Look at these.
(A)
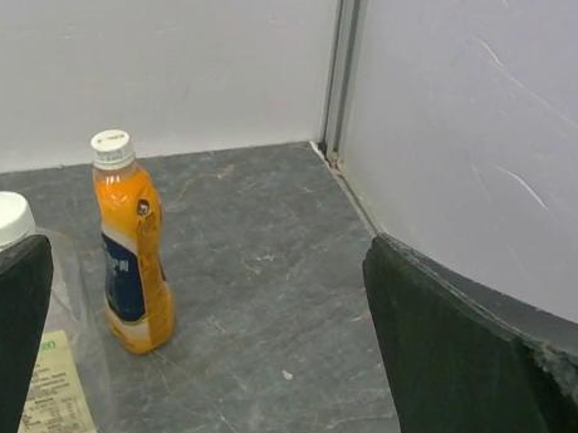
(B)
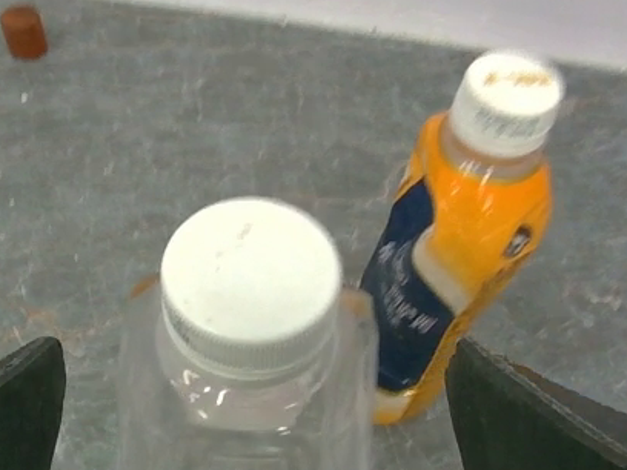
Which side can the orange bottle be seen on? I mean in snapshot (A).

left

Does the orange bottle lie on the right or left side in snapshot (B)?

right

